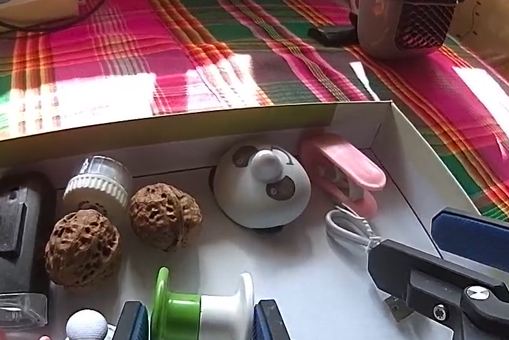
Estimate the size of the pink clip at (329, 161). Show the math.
Actual span ≈ 4.7 cm
Opposite edges: (302, 138), (374, 198)
Span in the image = √((374 − 302)² + (198 − 138)²) = 94 px
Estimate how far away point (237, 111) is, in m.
0.178
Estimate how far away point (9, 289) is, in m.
0.127
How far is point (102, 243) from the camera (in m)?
0.140
